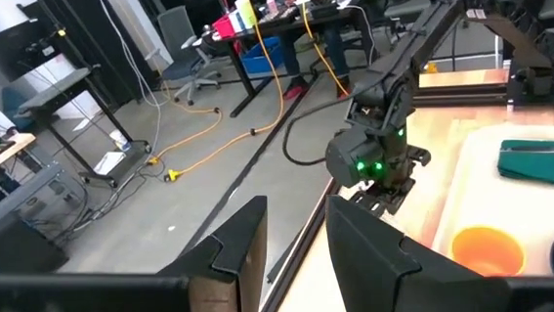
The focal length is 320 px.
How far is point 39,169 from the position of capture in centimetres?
277.2

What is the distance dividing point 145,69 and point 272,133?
293.0cm

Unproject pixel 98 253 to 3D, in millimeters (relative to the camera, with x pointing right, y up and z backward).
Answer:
(-1376, -751, -2371)

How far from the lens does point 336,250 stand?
0.326 feet

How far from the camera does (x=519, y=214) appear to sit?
1.805 feet

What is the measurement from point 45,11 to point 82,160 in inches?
90.60

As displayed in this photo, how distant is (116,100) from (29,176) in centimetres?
240.8

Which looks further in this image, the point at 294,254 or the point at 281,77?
the point at 281,77

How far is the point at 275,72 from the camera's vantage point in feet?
10.678

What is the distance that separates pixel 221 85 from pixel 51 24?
1.934 metres

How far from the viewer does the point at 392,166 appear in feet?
1.608

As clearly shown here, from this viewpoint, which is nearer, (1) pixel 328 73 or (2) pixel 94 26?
(1) pixel 328 73

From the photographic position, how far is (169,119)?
12.669 ft

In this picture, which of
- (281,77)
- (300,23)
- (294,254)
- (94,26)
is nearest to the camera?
(294,254)

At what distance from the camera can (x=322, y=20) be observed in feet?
6.847

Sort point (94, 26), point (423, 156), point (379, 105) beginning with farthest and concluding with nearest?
point (94, 26) → point (423, 156) → point (379, 105)

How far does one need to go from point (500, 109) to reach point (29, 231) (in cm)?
292.4

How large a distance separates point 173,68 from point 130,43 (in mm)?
1049

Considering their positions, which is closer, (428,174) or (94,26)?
(428,174)

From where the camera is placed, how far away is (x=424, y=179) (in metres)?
0.689

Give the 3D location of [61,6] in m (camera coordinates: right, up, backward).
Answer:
(-2.779, 1.922, -3.926)

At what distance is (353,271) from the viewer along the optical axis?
8.6cm

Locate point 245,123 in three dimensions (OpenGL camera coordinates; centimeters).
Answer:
(-30.9, 31.5, -308.9)
